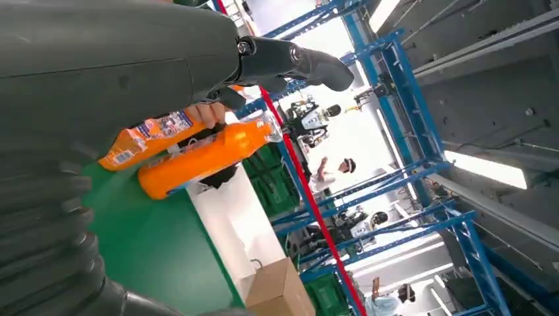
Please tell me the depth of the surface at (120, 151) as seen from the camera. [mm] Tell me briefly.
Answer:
The surface at (120, 151) sits about 471mm away.
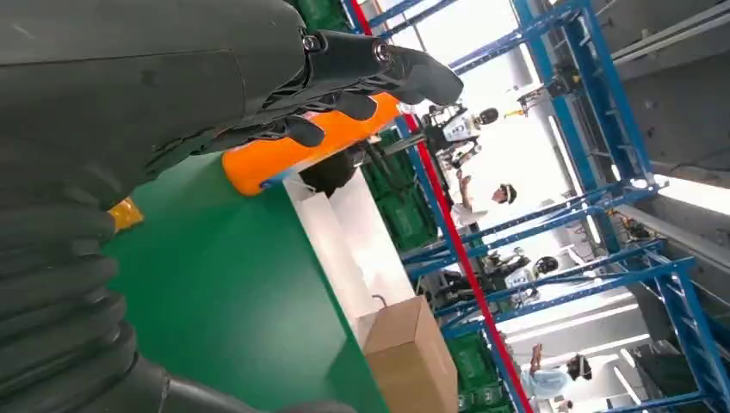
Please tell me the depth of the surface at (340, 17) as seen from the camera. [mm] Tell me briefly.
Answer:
The surface at (340, 17) sits about 2345mm away.
